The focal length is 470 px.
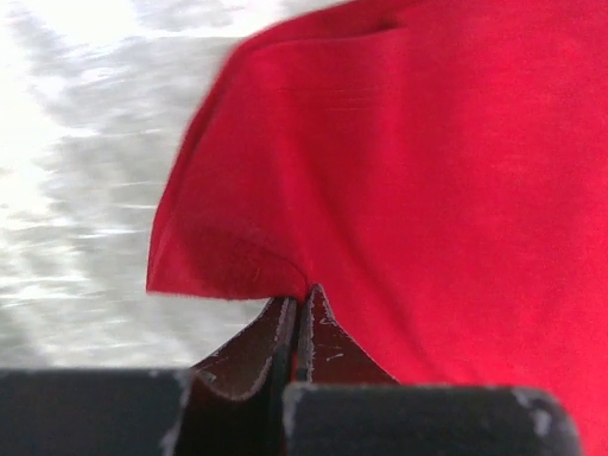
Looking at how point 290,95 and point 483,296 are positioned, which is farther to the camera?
point 483,296

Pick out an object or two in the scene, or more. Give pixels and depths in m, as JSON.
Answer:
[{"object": "red t-shirt", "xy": [479, 187], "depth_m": 0.208}]

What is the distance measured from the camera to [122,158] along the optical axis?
0.179 meters

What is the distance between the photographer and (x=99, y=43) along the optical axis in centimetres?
15.8

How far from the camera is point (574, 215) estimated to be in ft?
0.740

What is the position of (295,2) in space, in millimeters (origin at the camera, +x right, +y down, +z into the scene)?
(-3, -78, 162)

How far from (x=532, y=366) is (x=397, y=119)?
185 millimetres

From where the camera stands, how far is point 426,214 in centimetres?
21.0

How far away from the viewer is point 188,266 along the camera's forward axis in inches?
7.97

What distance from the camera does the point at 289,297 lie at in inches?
5.00

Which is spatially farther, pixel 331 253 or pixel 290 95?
pixel 331 253

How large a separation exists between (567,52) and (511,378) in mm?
187

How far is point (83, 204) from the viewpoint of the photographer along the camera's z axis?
0.185m

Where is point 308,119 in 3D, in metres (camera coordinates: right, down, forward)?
(0.002, -0.042, 0.181)

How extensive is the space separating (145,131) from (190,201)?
0.031 meters

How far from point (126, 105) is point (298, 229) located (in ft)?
0.267

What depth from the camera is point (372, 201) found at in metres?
0.202

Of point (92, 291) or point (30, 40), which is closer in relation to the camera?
point (30, 40)
